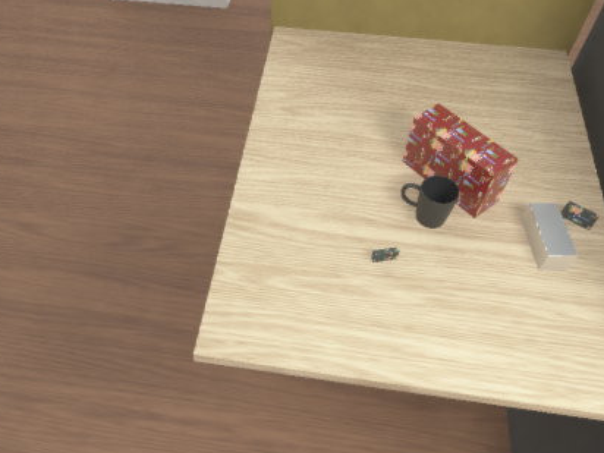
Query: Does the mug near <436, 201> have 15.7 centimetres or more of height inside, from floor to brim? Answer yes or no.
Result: no
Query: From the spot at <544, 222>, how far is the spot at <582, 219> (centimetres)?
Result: 11.0
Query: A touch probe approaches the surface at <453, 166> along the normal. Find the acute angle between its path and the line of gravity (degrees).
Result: 90
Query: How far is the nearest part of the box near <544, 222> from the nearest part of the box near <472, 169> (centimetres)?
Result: 6.0
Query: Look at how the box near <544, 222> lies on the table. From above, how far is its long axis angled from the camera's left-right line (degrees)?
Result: 87
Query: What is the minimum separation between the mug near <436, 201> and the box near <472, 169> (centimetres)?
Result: 3.2
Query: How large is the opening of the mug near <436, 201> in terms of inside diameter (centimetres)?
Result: 7.5
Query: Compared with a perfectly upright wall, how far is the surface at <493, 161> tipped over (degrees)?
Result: 90
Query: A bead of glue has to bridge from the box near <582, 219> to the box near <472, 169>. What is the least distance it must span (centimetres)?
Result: 12.7
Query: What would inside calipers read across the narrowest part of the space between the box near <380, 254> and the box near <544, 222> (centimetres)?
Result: 27.6
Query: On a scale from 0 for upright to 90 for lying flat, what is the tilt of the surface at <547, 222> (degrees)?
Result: 90
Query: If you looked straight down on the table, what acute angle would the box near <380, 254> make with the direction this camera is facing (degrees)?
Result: 74
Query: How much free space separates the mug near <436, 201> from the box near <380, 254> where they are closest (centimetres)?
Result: 9.6
